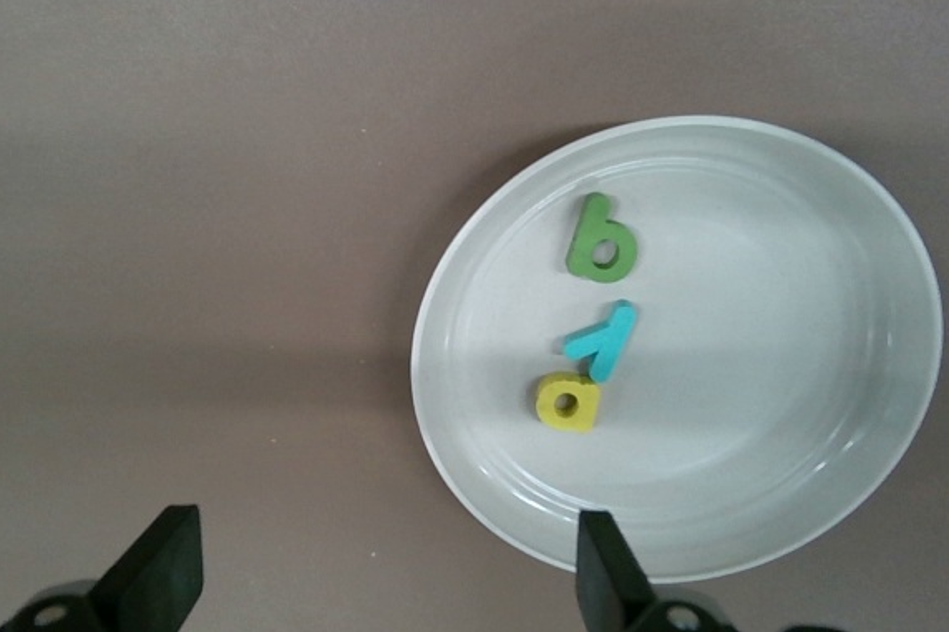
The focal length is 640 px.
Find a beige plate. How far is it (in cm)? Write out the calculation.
Position in the image: (832, 488)
Opposite edges: (419, 310), (934, 385)
Apparent size = √((934 − 419)² + (385 − 310)²) = 520 px
Actual size ≈ 19.6 cm
Distance = focal length × actual size / apparent size = 640 × 19.6 / 520 = 24.1 cm
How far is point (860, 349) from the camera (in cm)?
25.2
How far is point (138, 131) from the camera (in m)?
0.26
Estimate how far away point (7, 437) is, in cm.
31.2
